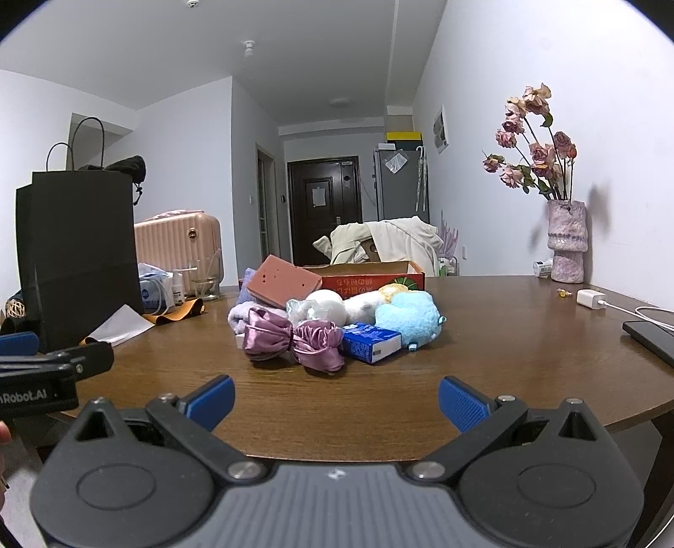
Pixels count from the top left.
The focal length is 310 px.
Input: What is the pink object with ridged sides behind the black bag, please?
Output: A suitcase
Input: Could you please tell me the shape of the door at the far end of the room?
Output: The door is a tall, upright rectangle.
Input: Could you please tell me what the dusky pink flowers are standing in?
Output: The flowers are standing in a pinkish, textured vase.
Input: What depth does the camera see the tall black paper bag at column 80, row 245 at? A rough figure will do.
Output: 420 mm
